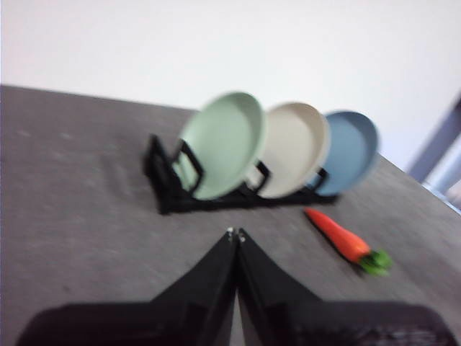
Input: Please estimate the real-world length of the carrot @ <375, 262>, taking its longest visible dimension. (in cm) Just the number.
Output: 14
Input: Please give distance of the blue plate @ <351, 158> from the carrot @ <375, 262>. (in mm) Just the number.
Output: 247
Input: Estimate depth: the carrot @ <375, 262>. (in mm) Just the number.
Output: 532
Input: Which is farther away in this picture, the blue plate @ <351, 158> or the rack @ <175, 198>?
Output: blue plate
